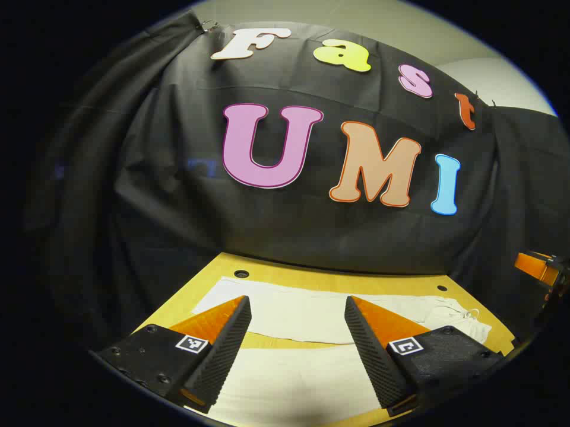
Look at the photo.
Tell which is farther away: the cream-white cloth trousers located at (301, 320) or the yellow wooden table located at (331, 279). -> the yellow wooden table
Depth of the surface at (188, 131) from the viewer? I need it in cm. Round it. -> approx. 54 cm
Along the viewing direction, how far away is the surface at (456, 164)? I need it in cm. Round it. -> approx. 46 cm
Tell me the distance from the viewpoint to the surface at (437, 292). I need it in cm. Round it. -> approx. 48 cm
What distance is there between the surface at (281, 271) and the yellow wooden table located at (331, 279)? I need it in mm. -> approx. 190 mm
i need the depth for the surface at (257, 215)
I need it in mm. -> approx. 634 mm
